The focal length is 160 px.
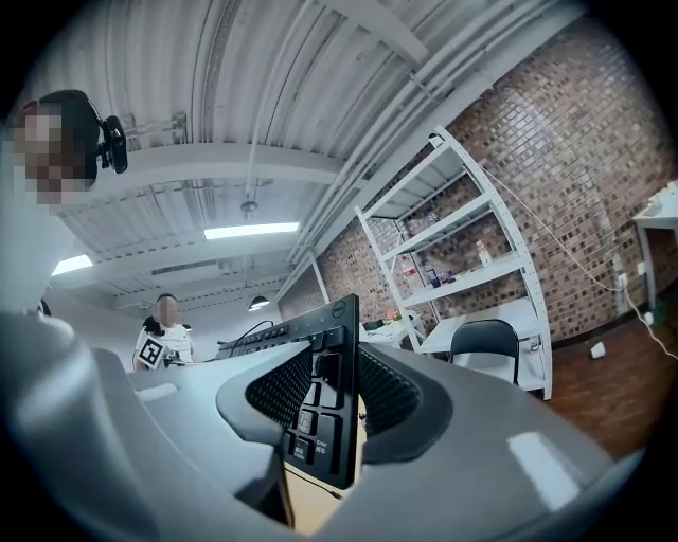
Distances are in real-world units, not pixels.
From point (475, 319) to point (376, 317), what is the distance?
146.7cm

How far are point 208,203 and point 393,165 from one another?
2486mm

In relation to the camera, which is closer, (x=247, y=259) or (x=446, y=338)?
(x=446, y=338)

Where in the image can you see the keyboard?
(322, 407)

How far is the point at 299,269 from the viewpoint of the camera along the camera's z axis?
437.6 cm

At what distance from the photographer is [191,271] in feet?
8.168

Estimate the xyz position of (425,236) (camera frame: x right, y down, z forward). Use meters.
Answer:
(0.632, -0.202, 1.038)

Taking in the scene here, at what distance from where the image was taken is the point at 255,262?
3690 millimetres

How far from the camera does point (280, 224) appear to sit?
1.966 meters

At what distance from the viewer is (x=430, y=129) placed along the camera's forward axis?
1.245m

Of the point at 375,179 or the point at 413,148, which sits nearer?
the point at 413,148

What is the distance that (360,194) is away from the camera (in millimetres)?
2256

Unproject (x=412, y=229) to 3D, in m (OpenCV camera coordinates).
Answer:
(0.888, -0.419, 1.731)

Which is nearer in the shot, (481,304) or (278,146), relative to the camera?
(481,304)

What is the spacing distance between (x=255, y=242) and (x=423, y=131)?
10.371 feet

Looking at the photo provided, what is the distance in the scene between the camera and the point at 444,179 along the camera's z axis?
47.33 inches

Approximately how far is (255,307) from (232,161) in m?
4.078

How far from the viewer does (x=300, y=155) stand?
160.5 centimetres
